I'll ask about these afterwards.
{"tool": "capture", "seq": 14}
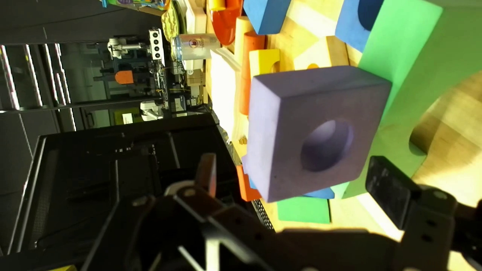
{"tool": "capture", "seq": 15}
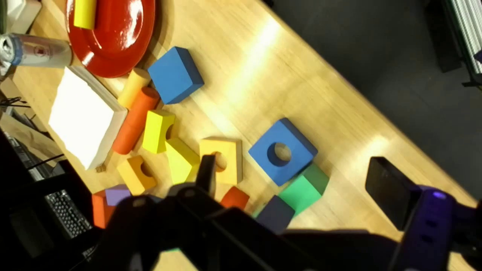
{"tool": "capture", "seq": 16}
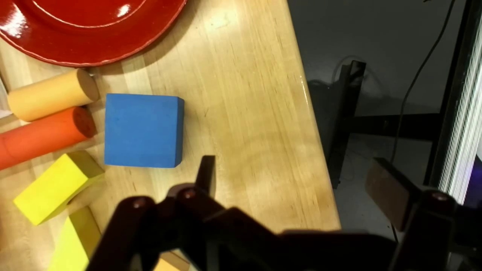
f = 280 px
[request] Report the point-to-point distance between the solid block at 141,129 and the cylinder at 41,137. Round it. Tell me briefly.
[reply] The distance is about 10cm.
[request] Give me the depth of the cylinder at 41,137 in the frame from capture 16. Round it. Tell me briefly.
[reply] The camera is 29cm from the cylinder at 41,137 in the frame from capture 16.
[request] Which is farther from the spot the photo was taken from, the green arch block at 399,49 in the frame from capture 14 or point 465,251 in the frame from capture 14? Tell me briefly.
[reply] It would be the green arch block at 399,49 in the frame from capture 14.
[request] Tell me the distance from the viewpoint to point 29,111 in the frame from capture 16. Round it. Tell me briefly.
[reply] 29cm from the camera.
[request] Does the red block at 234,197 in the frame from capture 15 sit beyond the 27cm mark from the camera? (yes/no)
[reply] yes
